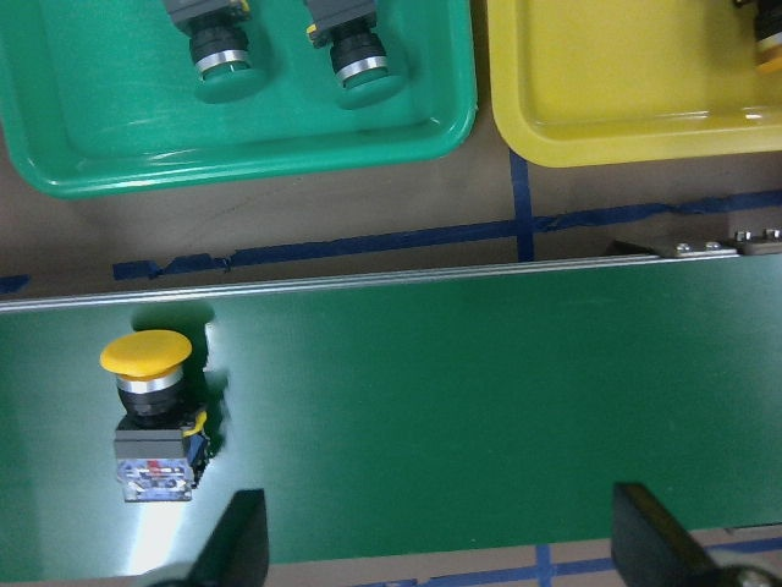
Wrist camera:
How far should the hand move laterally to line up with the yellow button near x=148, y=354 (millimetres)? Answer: left by 125 millimetres
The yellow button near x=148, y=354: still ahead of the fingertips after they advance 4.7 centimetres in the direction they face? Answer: yes
